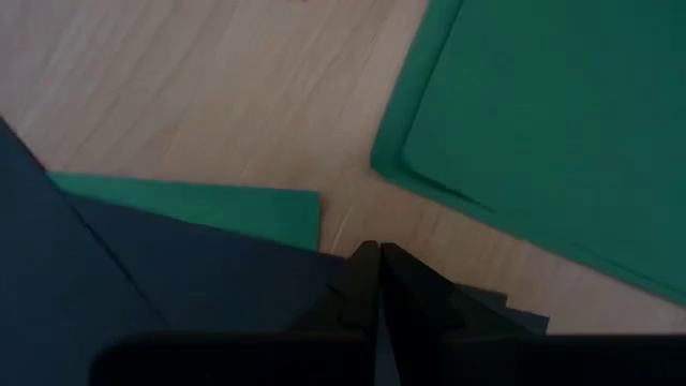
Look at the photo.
Along the camera's viewing axis, point (88, 146) is 11 cm out.
distance from point (88, 146) to point (637, 315) is roughly 19 cm
The real-world distance between point (130, 295) and point (308, 268) is approximately 6 cm.
The distance from point (229, 248) to point (259, 115) is 4 cm.
The range from the camera to point (308, 268) is 11 cm.
From the viewpoint of this photo, point (24, 152) is 11 cm away.
The estimated depth of point (637, 315) from the camera is 12 cm.
The range from the camera to point (229, 248) is 11 cm.
